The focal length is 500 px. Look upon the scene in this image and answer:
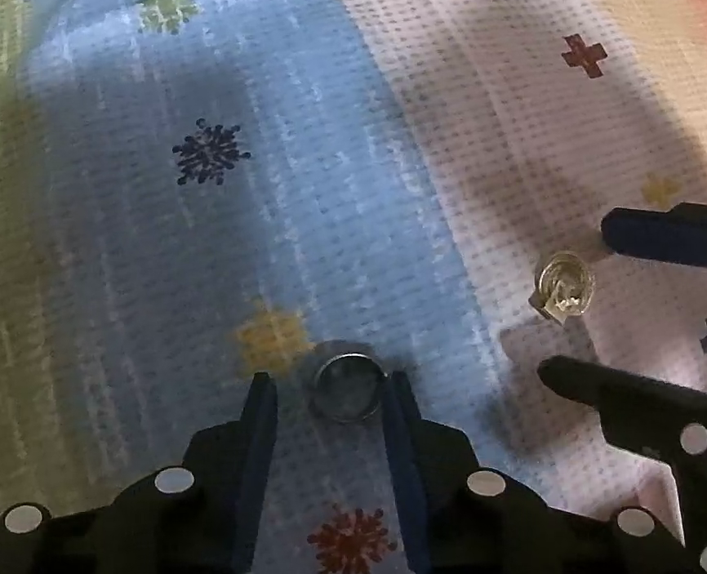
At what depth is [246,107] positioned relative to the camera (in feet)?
0.469

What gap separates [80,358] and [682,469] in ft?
0.493

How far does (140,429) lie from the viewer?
0.392ft

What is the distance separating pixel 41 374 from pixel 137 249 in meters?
0.045

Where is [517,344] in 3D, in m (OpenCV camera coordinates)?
(0.047, 0.017, 0.139)

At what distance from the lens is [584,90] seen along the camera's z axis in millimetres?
161

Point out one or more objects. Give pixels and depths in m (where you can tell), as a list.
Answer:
- gold ring (562, 288)
- silver ring (345, 390)
- patchwork cloth (125, 70): 0.140 m

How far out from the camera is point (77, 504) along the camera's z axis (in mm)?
110

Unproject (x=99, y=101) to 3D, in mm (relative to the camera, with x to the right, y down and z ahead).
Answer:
(-80, -59, 137)

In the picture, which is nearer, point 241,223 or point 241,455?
point 241,455

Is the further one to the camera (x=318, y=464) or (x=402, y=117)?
(x=402, y=117)

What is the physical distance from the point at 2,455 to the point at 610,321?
18.6 cm

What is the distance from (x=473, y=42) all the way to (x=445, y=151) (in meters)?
0.047

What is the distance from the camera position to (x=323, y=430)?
5.03 inches

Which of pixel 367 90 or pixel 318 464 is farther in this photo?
pixel 367 90

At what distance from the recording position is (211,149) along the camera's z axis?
0.139 metres

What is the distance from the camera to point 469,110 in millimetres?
152

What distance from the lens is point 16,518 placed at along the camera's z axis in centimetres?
6.3
